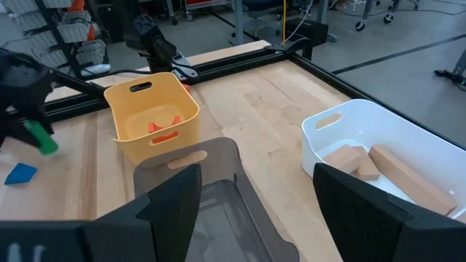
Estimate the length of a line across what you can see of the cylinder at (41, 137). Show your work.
Real size ≈ 6.4 cm
Endpoints: (31, 120), (51, 153)
Size in pixels = √((51 − 31)² + (153 − 120)²) = 39 px
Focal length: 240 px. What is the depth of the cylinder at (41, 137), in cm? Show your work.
Depth = focal length × real size / size in pixels = 240 × 6.4 / 39 = 39.4 cm
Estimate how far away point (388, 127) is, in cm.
35.7
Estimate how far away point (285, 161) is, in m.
0.395
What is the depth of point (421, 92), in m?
1.970
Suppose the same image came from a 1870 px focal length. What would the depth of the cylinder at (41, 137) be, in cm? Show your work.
Depth = focal length × real size / size in pixels = 1870 × 6.4 / 39 = 306.9 cm
